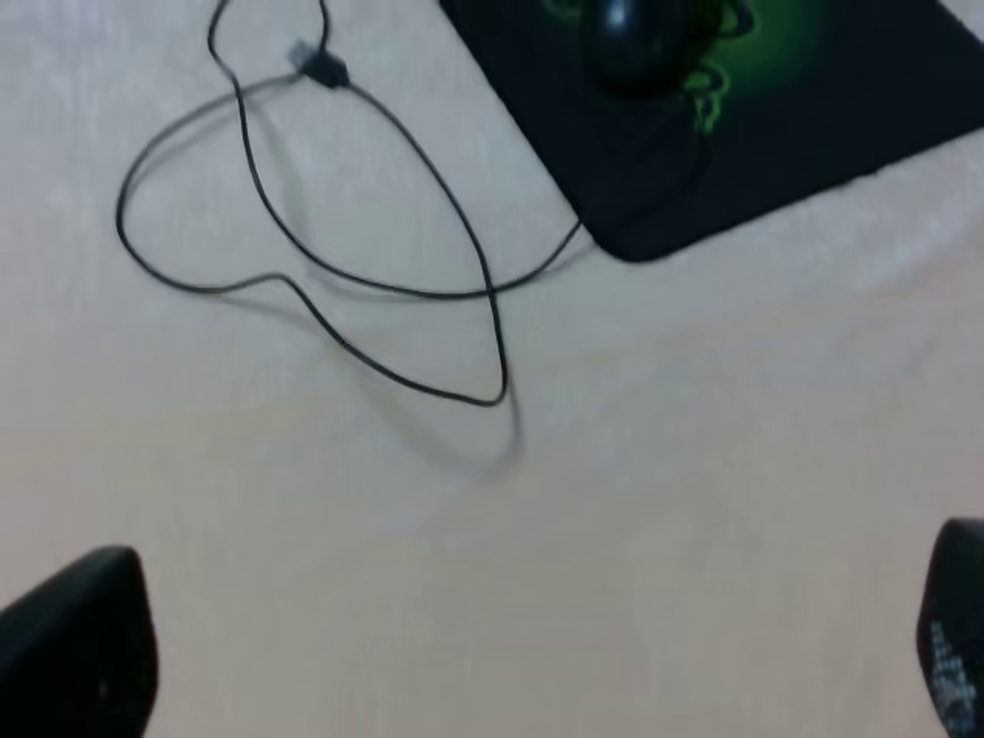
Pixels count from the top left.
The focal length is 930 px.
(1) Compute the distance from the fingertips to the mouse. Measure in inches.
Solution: 15.1
